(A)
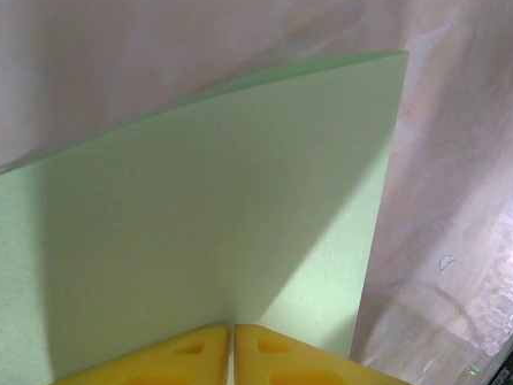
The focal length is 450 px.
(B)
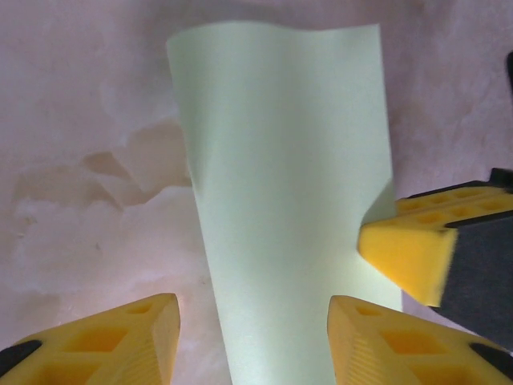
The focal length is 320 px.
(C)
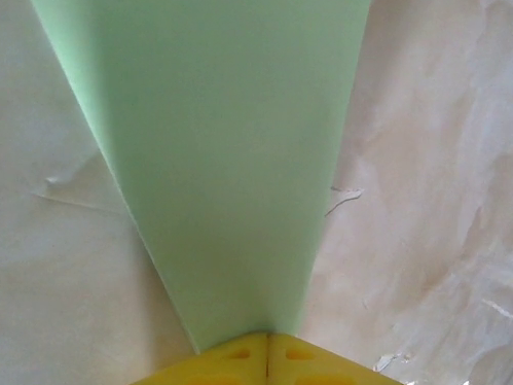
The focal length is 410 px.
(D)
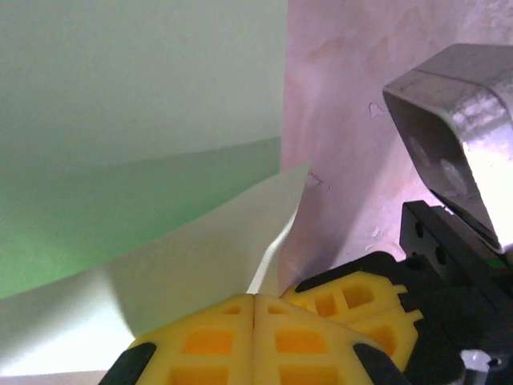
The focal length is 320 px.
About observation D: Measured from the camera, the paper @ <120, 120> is 6.5 cm away.
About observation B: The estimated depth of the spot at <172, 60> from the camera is 11.5 cm.
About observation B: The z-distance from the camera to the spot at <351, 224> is 15.6 cm.
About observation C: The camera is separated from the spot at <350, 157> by 9.0 cm.
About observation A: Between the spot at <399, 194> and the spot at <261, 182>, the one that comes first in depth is the spot at <261, 182>.
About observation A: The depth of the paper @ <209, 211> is 7.3 cm.
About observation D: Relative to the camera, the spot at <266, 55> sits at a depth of 8.9 cm.
